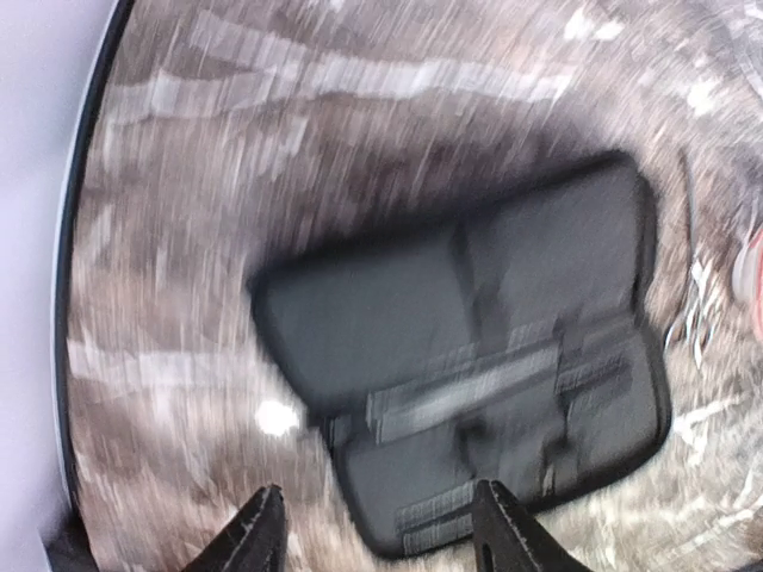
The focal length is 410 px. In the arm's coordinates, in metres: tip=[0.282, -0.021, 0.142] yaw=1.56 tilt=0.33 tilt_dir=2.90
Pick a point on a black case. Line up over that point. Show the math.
Black case: pixel (461, 348)
Spot straight below the gripper: (361, 372)
Offset right in the picture ≈ 0.055 m
Offset up in the picture ≈ 0.009 m
Picture right, in the arm's axes = (cos(yaw), sin(yaw)) = (cos(1.56), sin(1.56)) = (0.011, 1.000)
Picture up, in the arm's axes = (-sin(yaw), cos(yaw)) = (-1.000, 0.011)
Move = offset right × picture right + offset up × picture up = 0.055 × (0.011, 1.000) + 0.009 × (-1.000, 0.011) = (-0.008, 0.055) m
New position = tip + move = (0.282, -0.021) + (-0.008, 0.055) = (0.274, 0.034) m
Length of the move = √((-0.008)² + 0.055²) = 0.056 m
Lined up to begin with (within 0.02 m)? 0.056 ≥ 0.02, so no
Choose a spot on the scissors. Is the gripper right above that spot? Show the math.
Scissors: pixel (693, 327)
Spot straight below the gripper: (361, 372)
Offset right in the picture ≈ 0.242 m
Offset up in the picture ≈ 0.008 m
Picture right, in the arm's axes = (cos(yaw), sin(yaw)) = (cos(1.56), sin(1.56)) = (0.011, 1.000)
Picture up, in the arm's axes = (-sin(yaw), cos(yaw)) = (-1.000, 0.011)
Move = offset right × picture right + offset up × picture up = 0.242 × (0.011, 1.000) + 0.008 × (-1.000, 0.011) = (-0.005, 0.242) m
New position = tip + move = (0.282, -0.021) + (-0.005, 0.242) = (0.277, 0.221) m
Length of the move = √((-0.005)² + 0.242²) = 0.242 m
Lined up (within 0.02 m)? 0.242 ≥ 0.02, so no
